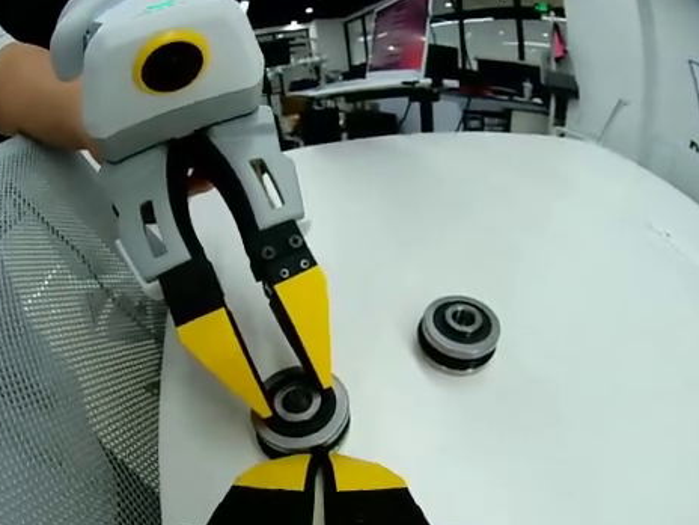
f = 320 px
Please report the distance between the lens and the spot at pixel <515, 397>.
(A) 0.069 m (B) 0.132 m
B
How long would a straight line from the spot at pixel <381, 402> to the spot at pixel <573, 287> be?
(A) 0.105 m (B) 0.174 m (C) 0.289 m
B
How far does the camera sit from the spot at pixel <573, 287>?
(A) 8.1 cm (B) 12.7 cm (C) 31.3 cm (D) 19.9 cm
D
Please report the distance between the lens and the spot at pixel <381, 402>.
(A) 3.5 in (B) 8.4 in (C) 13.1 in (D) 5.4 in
D
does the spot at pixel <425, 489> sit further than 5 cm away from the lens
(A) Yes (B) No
A
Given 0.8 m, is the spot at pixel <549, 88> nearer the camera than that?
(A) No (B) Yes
A
